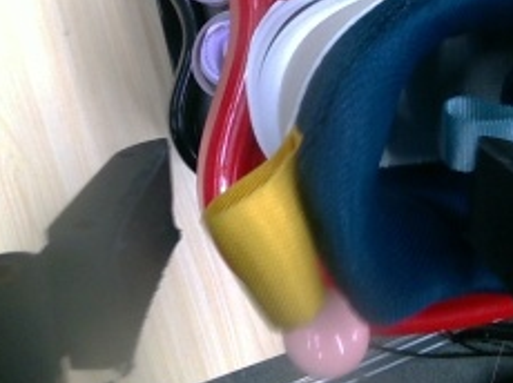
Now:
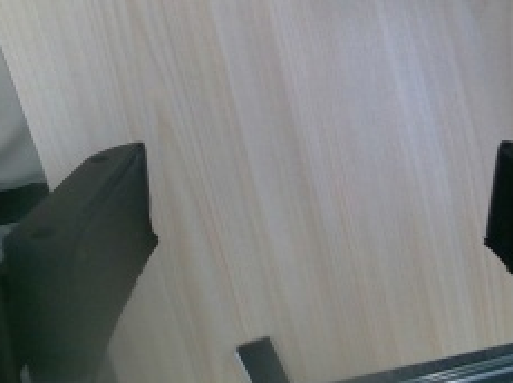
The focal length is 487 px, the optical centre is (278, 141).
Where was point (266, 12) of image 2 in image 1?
hidden
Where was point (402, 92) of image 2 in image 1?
[176, 250]
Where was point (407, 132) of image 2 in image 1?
[180, 269]
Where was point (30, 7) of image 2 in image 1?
out of view
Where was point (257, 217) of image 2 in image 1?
hidden
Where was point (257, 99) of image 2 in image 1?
hidden
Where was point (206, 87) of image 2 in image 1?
hidden
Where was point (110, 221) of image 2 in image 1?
on the gripper
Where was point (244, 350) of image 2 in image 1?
out of view
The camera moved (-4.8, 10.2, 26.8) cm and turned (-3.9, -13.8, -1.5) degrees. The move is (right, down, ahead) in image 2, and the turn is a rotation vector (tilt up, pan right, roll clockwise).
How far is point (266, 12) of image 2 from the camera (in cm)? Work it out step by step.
Same point in image 1: hidden, so can't triangulate
Estimated depth ~ 24.2 cm
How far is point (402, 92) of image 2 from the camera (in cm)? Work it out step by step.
Same point in image 1: (176, 250)
Lens distortion: small
Without the rotation = (176, 250) rotated by (3.9, 13.8, 1.5) degrees = (293, 213)
Disparity in y = 213 - 92 = 121 px
Pixels from centre = 213 - 141 = 72 px
Depth = (focal length * move down - pixels from centre * move ahead) / disparity = (487 * 10.2 - 72 * 26.8) / 121 = (4967.4 - 1929.6) / 121 = 3037.8 / 121 = 25.1 cm
